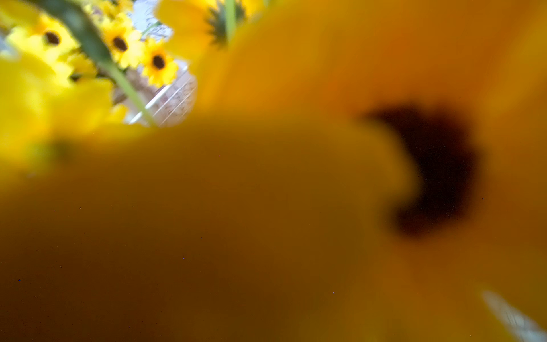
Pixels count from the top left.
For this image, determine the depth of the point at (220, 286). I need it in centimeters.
about 4.5 centimeters
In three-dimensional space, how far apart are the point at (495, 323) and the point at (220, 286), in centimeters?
about 6.8 centimeters
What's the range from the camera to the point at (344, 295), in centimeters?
about 4.9 centimeters
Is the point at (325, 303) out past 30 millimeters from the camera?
yep
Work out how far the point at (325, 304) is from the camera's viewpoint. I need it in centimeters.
about 4.8 centimeters
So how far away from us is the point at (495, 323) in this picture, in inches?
about 1.9 inches
